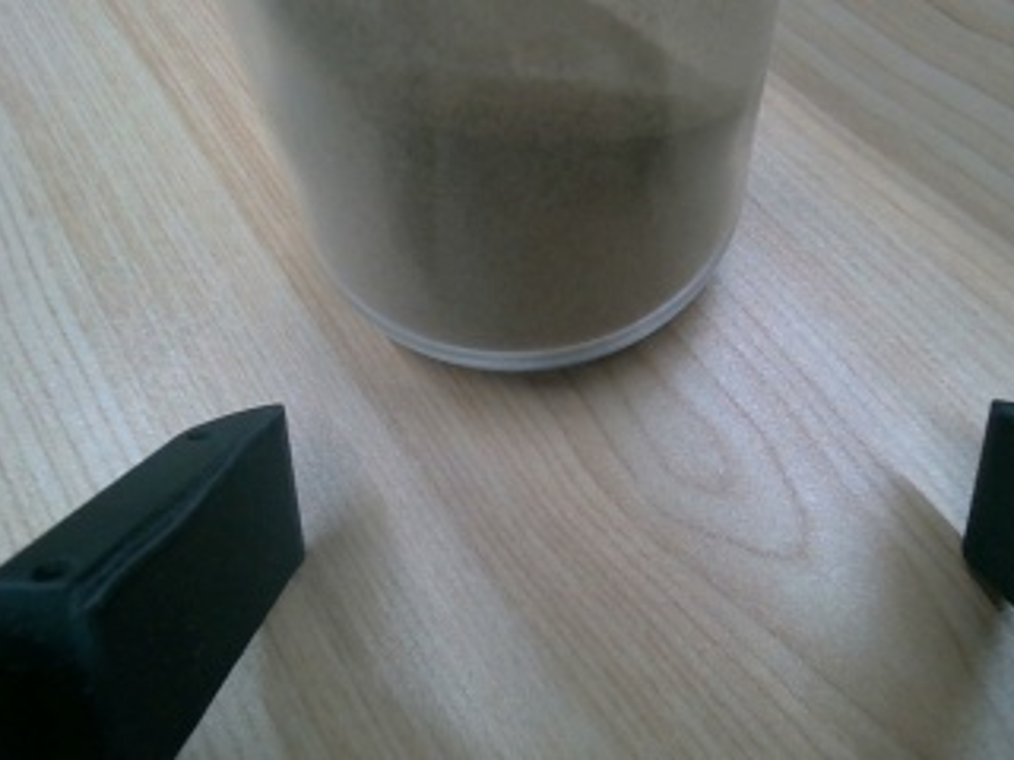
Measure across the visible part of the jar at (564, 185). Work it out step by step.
Real size ≈ 7.9 cm
Edge pixels: (299, 185), (743, 185)
Size in pixels = 743 − 299 = 444 px
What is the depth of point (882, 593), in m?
0.12
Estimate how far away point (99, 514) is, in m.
0.07
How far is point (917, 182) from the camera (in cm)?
16.5
